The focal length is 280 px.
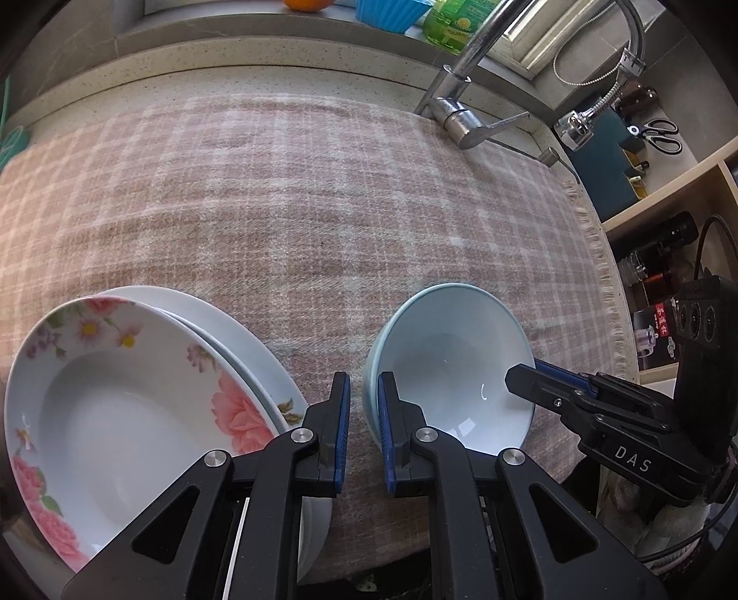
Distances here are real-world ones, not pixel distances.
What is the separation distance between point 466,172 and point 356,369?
0.781 ft

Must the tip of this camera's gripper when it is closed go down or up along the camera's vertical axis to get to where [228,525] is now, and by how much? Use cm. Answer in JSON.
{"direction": "down", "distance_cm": 2.1}

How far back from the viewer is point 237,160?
0.185 m

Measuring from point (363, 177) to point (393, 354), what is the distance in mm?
151

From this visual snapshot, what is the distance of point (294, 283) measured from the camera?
0.176 m

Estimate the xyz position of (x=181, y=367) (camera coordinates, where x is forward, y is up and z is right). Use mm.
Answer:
(103, -26, -79)

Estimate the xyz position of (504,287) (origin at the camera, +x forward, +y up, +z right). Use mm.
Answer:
(242, 18, 131)

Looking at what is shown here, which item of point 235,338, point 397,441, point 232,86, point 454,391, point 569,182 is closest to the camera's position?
point 397,441

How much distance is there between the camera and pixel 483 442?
0.147 meters

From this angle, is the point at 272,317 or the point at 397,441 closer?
the point at 397,441

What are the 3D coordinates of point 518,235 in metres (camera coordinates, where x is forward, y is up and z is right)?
(0.273, 0.079, 0.171)

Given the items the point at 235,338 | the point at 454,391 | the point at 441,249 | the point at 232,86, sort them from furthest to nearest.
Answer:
the point at 232,86
the point at 441,249
the point at 454,391
the point at 235,338

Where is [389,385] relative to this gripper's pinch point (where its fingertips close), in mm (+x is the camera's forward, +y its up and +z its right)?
(-24, 5, 10)

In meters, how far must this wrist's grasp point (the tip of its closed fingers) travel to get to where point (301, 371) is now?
0.049

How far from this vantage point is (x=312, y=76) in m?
0.294

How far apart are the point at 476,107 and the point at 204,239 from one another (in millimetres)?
513

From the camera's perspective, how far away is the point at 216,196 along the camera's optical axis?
0.563ft

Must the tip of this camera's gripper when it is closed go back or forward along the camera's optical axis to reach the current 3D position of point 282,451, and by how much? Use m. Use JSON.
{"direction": "back", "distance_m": 0.061}

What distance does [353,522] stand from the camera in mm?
146

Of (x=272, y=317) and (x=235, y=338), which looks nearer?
(x=235, y=338)

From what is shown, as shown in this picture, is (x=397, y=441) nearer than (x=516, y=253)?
Yes

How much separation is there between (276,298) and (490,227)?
0.702 ft

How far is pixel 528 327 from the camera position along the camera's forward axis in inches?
9.53

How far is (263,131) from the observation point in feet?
0.663

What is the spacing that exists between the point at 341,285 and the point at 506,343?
0.368 ft

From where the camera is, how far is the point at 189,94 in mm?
226

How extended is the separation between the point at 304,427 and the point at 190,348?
0.059 m
